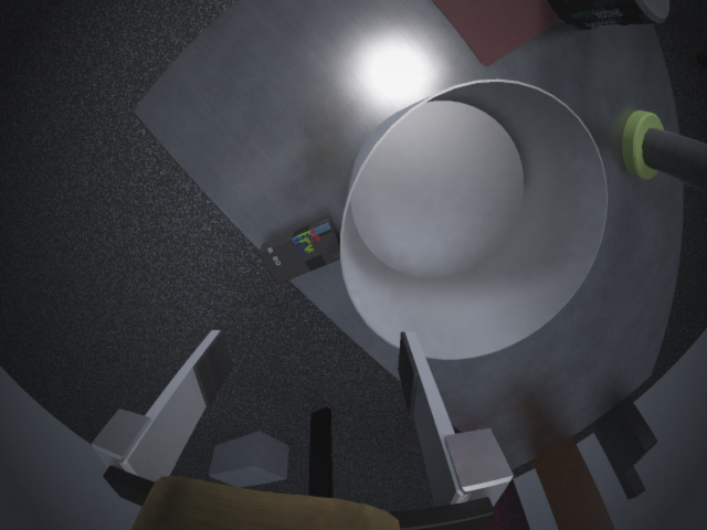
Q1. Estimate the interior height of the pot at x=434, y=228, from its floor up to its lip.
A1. 10.5 cm

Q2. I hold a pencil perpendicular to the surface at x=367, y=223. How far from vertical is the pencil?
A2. 0 deg

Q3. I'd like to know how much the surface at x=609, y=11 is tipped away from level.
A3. 90 deg

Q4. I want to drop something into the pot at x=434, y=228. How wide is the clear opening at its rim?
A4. 19.4 cm

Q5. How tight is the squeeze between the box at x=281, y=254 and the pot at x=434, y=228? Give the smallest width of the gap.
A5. 1.5 cm

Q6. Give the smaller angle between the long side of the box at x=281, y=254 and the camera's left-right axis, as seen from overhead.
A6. 23 deg

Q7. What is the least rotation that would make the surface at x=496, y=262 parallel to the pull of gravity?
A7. 6 deg

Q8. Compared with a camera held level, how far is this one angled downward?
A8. 60 deg

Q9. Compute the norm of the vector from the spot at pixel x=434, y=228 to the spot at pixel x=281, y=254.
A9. 14.5 cm

